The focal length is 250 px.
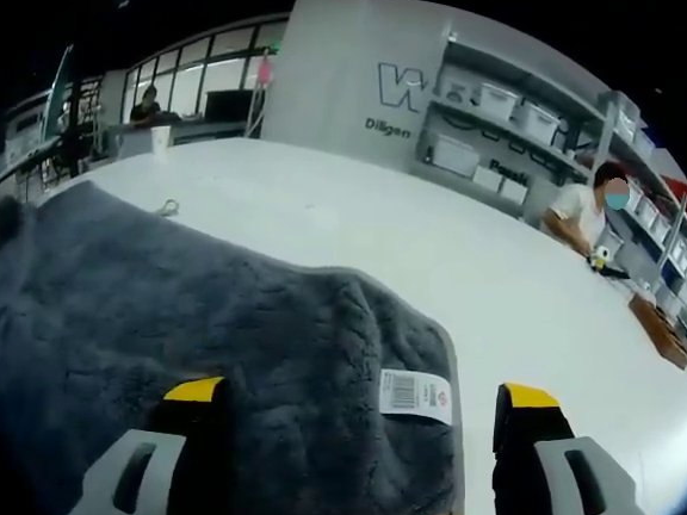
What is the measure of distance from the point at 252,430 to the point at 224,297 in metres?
0.098

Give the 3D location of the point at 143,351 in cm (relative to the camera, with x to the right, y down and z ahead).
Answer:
(-12.0, 5.3, 10.8)

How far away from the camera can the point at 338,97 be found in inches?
89.73

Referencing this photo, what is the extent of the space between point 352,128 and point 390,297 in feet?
8.547

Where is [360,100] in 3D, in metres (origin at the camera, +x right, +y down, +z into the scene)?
(0.161, -1.620, 2.240)

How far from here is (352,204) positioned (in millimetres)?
408

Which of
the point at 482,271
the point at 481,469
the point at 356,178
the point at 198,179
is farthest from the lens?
the point at 356,178

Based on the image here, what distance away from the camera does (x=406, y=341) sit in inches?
6.42

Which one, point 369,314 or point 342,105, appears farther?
point 342,105

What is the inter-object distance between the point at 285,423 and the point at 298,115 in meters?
2.923

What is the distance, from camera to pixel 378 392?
4.89 inches

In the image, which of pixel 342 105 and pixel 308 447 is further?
pixel 342 105

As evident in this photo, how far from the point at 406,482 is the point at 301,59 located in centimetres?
311.4

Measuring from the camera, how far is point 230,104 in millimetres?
2965

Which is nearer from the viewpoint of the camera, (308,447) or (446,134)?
(308,447)

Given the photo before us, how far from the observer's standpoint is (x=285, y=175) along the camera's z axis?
19.16 inches

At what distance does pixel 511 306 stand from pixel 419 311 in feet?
0.443

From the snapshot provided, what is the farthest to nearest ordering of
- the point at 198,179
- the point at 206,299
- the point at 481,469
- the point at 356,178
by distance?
the point at 356,178
the point at 198,179
the point at 206,299
the point at 481,469

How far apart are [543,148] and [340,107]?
1972 millimetres

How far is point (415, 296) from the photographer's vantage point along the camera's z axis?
22.4 centimetres

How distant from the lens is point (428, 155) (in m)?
1.993

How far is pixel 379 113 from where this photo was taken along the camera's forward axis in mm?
2248

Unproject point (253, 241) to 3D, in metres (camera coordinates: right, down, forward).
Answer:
(-0.092, -0.017, 0.248)
